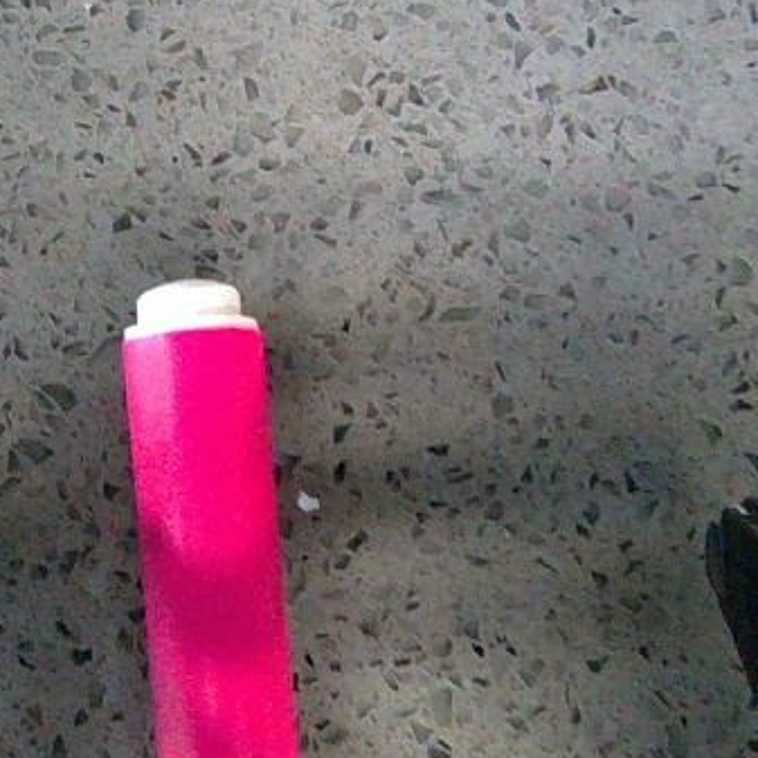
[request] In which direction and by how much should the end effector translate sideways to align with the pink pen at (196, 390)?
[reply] I'd say 0.014 meters left.
